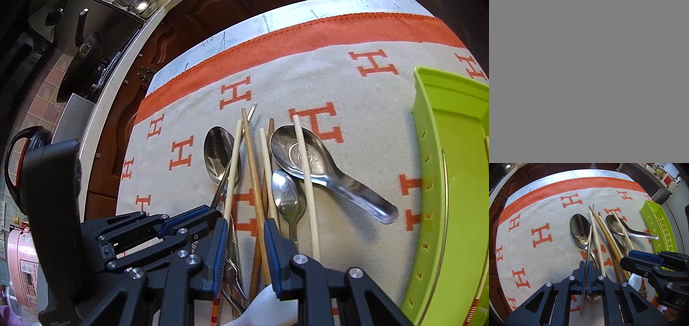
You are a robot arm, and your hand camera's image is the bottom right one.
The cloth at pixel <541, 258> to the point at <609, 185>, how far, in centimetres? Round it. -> That's roughly 28 centimetres.
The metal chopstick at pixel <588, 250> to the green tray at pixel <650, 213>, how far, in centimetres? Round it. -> That's roughly 19 centimetres.
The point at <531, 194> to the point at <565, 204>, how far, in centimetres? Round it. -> That's roughly 15 centimetres.
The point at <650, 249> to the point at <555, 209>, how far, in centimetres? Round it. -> That's roughly 26 centimetres.
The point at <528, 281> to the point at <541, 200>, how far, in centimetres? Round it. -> That's roughly 20 centimetres.
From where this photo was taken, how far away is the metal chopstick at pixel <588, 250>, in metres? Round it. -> I'd say 0.13 metres.
